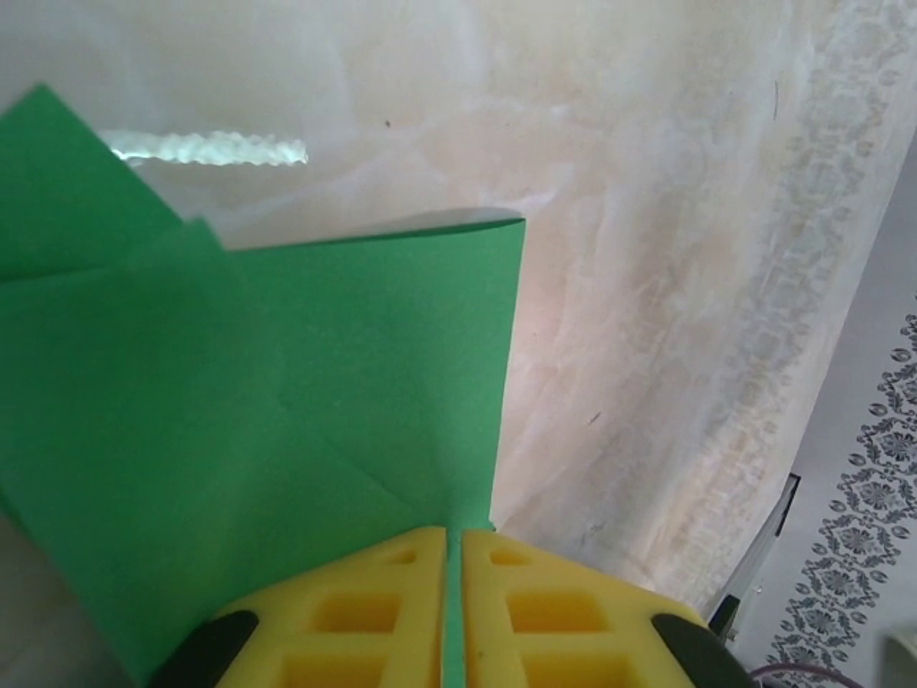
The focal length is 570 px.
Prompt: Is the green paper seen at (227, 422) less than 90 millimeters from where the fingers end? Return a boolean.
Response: true

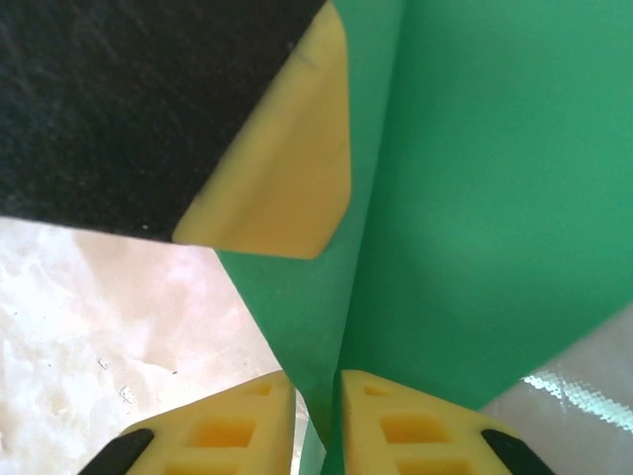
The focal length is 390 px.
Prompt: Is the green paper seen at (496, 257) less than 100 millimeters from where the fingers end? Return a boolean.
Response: true

